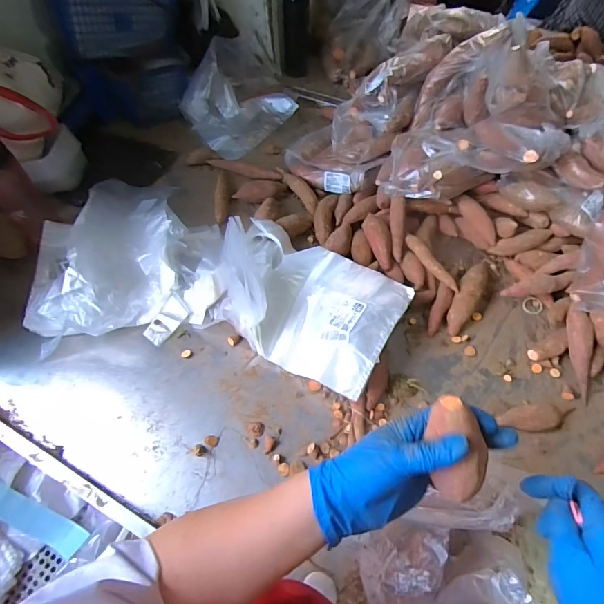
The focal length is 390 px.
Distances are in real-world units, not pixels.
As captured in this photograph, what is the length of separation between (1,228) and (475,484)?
2.709 ft

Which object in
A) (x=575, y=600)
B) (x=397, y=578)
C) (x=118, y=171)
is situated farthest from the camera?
(x=118, y=171)

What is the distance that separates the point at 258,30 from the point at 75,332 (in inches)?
32.54

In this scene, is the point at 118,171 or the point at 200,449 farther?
the point at 118,171

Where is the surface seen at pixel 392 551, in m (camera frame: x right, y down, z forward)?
(0.092, 0.253, 0.399)

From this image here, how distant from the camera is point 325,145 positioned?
838mm

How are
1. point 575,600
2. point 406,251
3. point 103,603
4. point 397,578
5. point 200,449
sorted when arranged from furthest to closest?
point 406,251, point 200,449, point 397,578, point 575,600, point 103,603

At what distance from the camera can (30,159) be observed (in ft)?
2.324

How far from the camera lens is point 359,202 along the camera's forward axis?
79.0cm

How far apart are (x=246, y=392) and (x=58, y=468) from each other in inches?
10.35

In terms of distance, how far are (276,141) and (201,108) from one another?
0.191m

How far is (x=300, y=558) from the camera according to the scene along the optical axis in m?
0.309

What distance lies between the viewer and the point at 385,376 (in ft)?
1.994

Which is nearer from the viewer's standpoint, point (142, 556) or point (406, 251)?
point (142, 556)

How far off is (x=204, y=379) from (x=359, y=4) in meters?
0.985

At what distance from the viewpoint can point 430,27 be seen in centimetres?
74.4

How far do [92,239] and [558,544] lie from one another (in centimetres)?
71.9

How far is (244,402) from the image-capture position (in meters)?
0.586

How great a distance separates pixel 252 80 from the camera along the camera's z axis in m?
0.983

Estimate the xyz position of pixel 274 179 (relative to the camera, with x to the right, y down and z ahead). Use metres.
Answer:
(-0.058, -0.262, 0.841)

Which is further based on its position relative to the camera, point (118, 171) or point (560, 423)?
point (118, 171)

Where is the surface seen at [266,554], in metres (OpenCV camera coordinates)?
(-0.028, 0.197, 0.306)

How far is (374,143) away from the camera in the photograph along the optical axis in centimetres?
75.2
